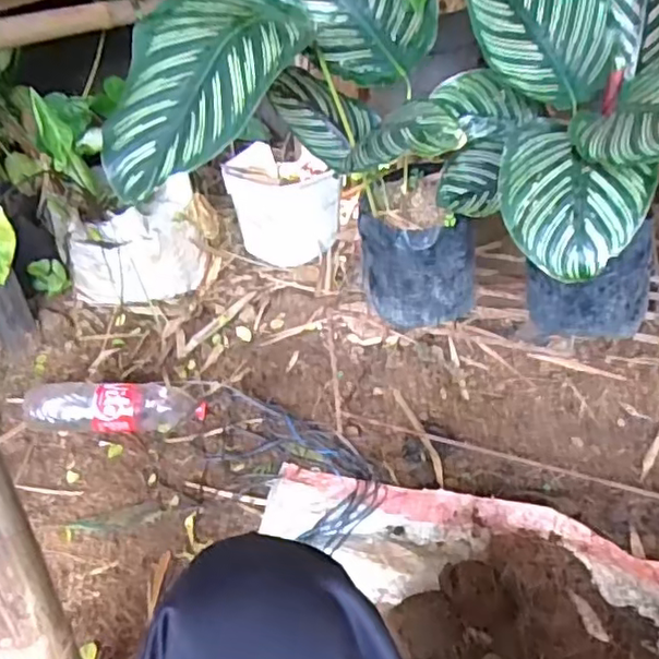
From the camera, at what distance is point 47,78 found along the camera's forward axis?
1.798 metres

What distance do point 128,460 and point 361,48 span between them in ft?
2.595

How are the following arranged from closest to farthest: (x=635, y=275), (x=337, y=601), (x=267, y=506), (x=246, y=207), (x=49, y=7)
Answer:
(x=337, y=601) → (x=635, y=275) → (x=267, y=506) → (x=49, y=7) → (x=246, y=207)

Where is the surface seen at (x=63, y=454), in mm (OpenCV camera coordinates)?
(-476, 224, 1194)

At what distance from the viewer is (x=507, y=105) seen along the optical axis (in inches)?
32.12

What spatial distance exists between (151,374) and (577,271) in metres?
0.990

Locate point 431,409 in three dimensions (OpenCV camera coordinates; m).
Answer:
(0.182, 0.143, 1.199)

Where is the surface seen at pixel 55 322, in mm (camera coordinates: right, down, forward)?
(-623, -16, 1512)

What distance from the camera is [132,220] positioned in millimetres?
1468

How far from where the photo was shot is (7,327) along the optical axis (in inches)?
55.46

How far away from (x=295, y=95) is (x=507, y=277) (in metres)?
0.480

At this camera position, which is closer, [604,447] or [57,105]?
[604,447]

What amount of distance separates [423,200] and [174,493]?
2.017 ft

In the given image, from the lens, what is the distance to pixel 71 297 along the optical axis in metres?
1.592

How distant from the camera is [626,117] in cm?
63.0

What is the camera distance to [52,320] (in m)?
1.521

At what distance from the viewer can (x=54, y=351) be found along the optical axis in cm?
144.2

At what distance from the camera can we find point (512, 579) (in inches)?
32.16

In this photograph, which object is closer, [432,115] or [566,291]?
[432,115]

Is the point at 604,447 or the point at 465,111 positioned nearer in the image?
the point at 465,111

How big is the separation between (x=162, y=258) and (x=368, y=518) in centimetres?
83.7

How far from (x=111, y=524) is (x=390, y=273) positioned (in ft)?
1.962

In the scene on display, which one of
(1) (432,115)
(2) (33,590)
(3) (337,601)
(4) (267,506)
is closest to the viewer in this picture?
(3) (337,601)
